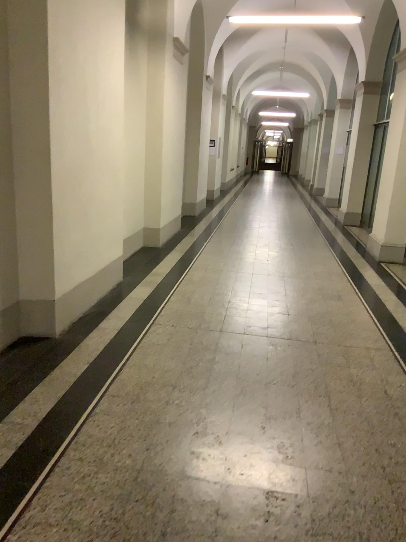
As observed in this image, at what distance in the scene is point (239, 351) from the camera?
3.53 metres

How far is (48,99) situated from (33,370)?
1.89 meters

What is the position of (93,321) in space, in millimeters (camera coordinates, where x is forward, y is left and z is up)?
(3945, 956, -497)

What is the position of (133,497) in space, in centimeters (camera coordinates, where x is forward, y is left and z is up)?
(200, 31, -103)

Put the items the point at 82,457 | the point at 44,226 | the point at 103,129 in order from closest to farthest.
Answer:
the point at 82,457
the point at 44,226
the point at 103,129

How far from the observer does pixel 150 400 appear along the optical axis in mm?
2775

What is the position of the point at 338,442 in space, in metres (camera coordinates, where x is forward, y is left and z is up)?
(2.48, -0.75, -0.98)

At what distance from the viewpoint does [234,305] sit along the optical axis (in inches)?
178

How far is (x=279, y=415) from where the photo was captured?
2.71 m

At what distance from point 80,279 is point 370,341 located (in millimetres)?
2615

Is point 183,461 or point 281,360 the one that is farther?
point 281,360

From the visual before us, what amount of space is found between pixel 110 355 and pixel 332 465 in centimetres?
174

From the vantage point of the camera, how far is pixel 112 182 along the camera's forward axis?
185 inches

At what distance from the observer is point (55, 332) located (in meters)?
3.61

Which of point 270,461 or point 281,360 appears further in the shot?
point 281,360

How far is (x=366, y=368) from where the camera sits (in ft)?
11.1

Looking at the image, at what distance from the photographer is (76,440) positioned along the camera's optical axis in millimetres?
2350

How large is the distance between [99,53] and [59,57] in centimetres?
78

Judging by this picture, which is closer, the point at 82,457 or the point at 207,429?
the point at 82,457

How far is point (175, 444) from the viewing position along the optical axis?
238 cm

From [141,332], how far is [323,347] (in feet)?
4.96

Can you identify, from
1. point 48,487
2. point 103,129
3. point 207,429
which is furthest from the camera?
point 103,129

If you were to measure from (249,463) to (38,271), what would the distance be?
2.10m
